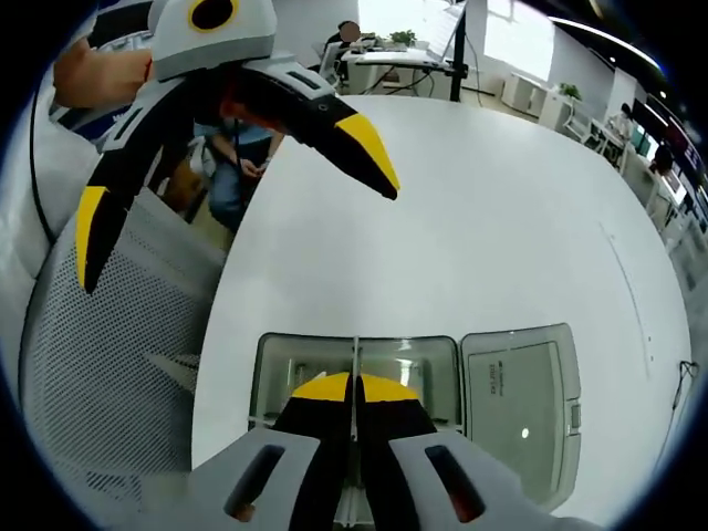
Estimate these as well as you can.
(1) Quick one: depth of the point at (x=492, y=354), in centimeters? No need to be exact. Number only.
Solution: 13
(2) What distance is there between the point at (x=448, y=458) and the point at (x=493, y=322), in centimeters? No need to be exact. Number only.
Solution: 15
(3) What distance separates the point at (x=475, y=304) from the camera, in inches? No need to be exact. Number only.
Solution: 7
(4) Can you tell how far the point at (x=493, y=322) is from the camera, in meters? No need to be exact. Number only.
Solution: 0.17
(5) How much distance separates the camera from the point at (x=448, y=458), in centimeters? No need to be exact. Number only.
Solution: 5
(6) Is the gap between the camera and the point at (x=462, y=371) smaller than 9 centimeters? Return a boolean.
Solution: false
